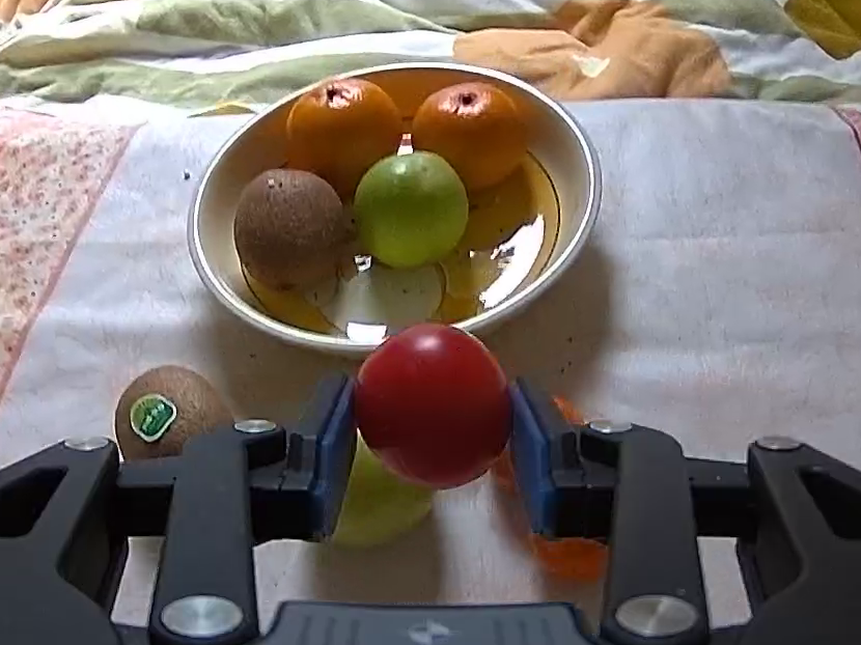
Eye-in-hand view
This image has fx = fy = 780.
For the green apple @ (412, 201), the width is 51 mm.
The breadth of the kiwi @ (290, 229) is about 55 mm.
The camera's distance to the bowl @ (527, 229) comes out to 376 mm.
